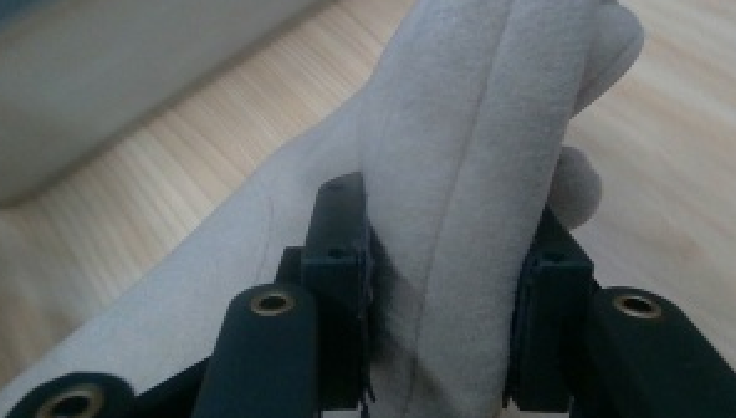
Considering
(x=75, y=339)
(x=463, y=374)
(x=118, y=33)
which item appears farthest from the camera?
(x=118, y=33)

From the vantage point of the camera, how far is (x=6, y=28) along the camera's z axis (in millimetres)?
180

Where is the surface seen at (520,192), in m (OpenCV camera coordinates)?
(0.022, -0.002, 0.079)

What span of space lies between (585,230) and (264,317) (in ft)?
0.50

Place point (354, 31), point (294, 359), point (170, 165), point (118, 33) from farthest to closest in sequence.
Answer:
point (354, 31), point (170, 165), point (118, 33), point (294, 359)

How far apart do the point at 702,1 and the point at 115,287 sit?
28.0 cm

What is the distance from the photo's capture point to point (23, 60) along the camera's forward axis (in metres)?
0.19

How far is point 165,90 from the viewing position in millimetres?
243

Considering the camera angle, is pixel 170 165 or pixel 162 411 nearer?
pixel 162 411

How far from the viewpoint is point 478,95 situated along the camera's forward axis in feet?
0.26

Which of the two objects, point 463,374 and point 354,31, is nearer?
point 463,374

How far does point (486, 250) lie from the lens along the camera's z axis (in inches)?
3.14

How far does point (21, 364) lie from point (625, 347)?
0.682ft

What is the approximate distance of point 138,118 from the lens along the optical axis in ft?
0.80

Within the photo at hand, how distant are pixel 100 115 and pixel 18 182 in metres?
0.04

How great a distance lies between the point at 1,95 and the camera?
196mm

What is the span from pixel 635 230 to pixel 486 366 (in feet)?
0.43

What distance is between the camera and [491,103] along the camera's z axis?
7.8 centimetres

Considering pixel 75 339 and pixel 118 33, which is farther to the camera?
pixel 118 33

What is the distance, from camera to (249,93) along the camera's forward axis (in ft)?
0.82

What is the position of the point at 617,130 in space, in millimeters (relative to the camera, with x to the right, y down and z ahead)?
(99, -31, 212)

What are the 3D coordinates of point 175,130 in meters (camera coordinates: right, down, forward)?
(-0.087, -0.036, 0.245)

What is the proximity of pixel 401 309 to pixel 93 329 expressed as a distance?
0.15 m
